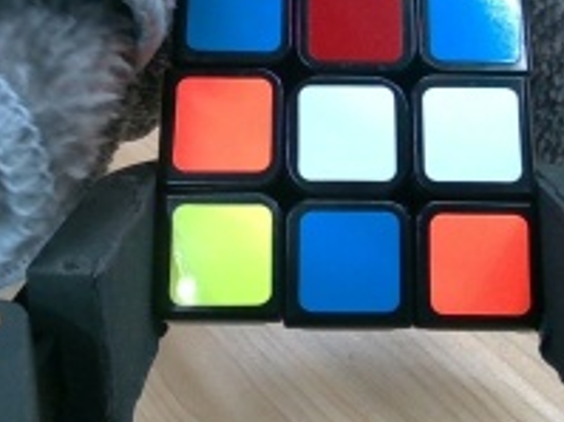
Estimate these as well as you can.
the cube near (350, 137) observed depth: 3.6 in
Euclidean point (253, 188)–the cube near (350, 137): 0.6 in
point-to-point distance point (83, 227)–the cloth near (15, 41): 1.8 in
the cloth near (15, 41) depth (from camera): 4.0 in
